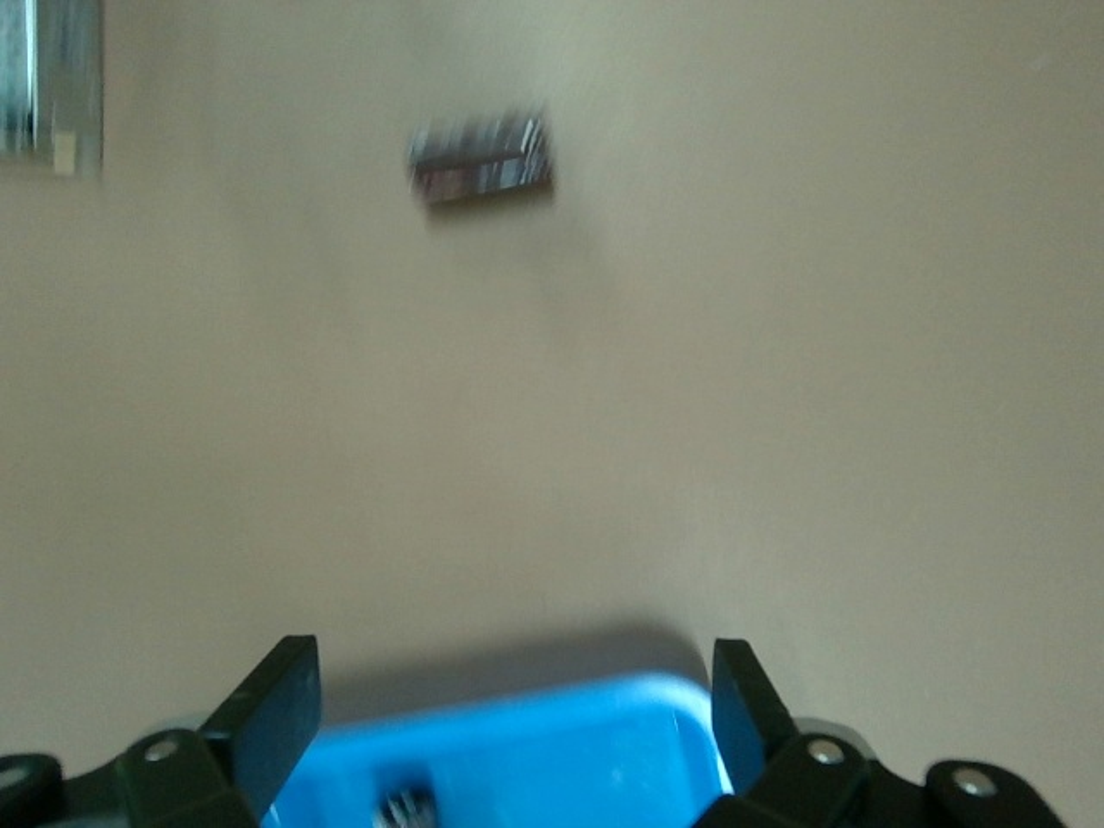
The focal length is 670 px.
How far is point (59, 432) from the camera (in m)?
0.33
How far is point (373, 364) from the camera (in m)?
0.32
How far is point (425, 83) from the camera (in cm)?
30.9
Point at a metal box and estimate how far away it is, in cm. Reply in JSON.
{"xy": [45, 78], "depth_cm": 28.5}
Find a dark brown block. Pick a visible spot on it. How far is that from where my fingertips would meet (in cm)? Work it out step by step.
Where the fingertips would meet: at (515, 674), depth ≈ 16.4 cm
Dark brown block: at (482, 159), depth ≈ 28.4 cm
Ahead = object depth - fingertip depth = 28.4 - 16.4 = 12.0 cm
Right of the fingertips ≈ -2.2 cm
Down from the fingertips ≈ -17.4 cm
Total distance = √(ahead² + right² + down²) = √(12.0² + (-2.2)² + (-17.4)²) = 21.3 cm
